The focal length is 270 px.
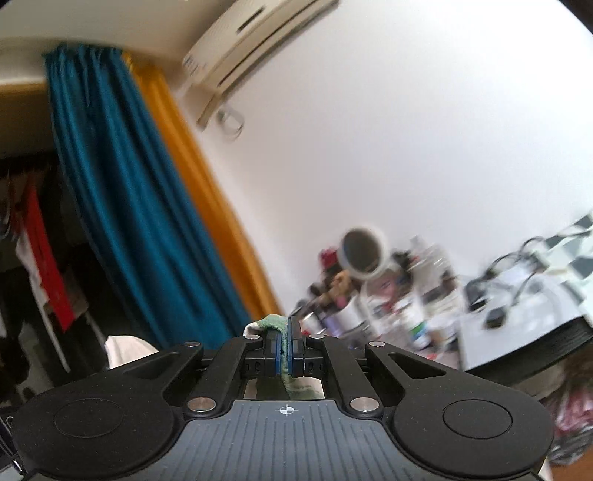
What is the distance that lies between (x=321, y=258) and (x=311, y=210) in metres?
0.214

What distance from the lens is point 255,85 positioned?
1.129 metres

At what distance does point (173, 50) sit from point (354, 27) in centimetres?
88.8

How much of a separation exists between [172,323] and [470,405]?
75.4 centimetres

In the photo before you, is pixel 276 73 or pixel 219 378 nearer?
pixel 219 378

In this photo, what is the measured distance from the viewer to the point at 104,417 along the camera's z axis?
1.82 inches

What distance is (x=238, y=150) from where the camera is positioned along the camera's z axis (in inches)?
49.96

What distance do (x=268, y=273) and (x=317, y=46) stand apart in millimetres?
1083

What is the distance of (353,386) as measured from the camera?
65 mm

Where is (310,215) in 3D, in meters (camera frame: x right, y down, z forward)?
(0.121, -0.185, 1.208)

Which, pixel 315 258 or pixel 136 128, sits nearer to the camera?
pixel 136 128

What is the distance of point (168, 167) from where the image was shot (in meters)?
0.752

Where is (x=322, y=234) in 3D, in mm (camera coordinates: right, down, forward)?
(177, -104, 1206)

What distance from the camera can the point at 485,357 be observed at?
0.520 metres

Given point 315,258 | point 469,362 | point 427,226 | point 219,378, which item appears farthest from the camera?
point 315,258

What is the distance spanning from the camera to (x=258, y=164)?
4.080ft

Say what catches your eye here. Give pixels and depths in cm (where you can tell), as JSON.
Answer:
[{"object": "crowded tabletop", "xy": [526, 322]}, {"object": "garment", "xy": [272, 323]}, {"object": "blue curtain", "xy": [122, 200], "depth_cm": 66.3}, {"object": "round mirror", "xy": [365, 252]}]

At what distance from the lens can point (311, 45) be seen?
95.6cm
